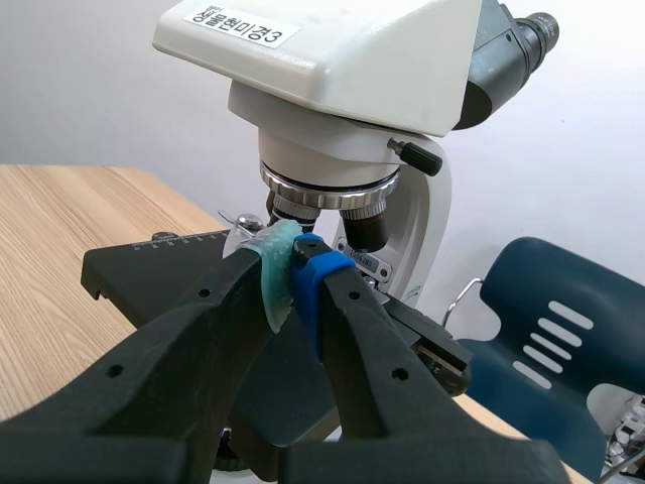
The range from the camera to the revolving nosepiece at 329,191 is 0.169 metres.
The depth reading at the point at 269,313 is 0.117 metres.
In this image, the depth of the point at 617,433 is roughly 1.405 metres.
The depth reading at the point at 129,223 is 0.599 metres.
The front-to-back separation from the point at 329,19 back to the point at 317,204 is 0.053 metres.
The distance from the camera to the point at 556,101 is 1.023 metres.
